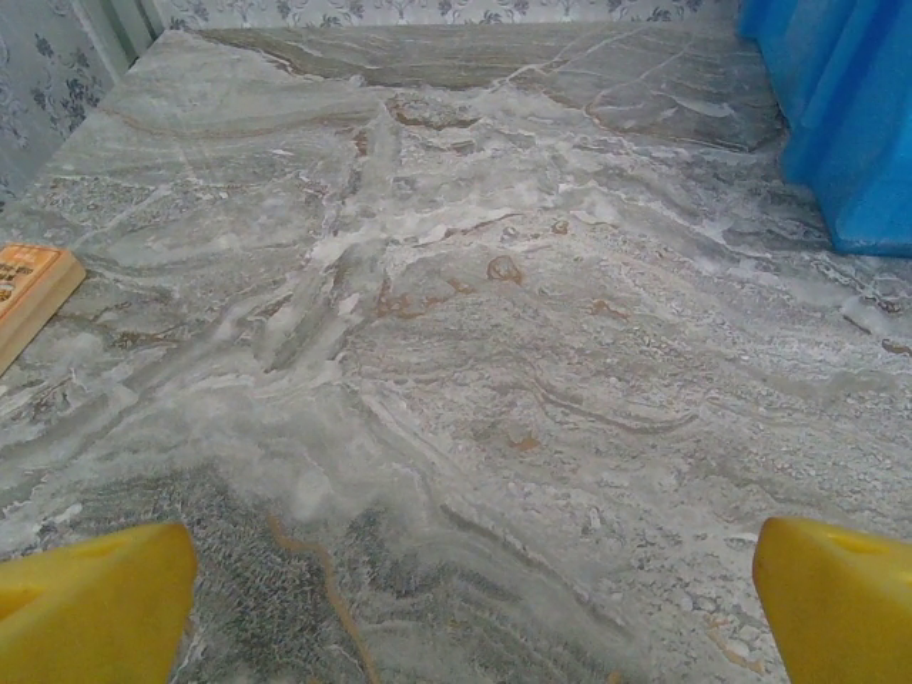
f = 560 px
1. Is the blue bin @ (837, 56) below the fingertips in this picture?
No
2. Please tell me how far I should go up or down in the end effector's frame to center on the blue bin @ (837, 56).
Up by 0.080 m
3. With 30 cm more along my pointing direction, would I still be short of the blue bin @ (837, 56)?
No
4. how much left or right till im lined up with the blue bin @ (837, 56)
Right by 0.141 m
